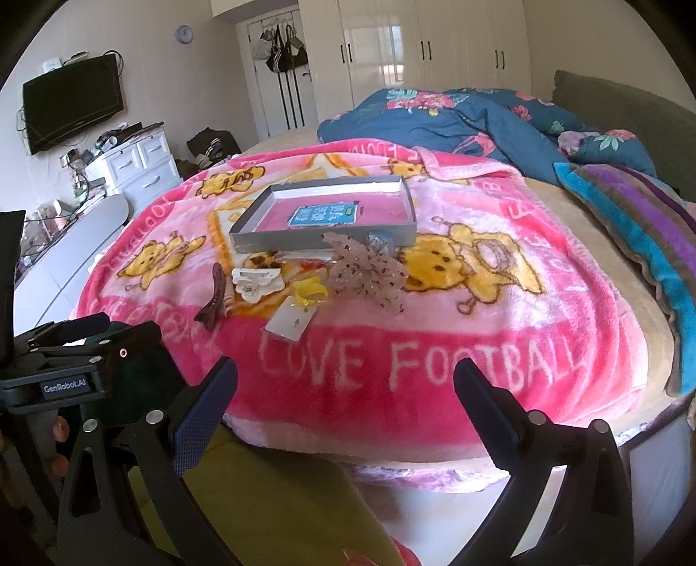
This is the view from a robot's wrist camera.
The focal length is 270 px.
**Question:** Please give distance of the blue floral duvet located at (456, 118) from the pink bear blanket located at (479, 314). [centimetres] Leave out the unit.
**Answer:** 65.5

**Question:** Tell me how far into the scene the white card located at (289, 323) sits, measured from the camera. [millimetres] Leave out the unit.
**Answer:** 289

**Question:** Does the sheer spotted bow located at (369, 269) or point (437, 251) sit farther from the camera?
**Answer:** point (437, 251)

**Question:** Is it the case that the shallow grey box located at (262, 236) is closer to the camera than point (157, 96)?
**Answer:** Yes

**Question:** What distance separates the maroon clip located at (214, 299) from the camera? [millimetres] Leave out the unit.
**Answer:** 322

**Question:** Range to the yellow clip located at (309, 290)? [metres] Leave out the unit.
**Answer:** 0.306

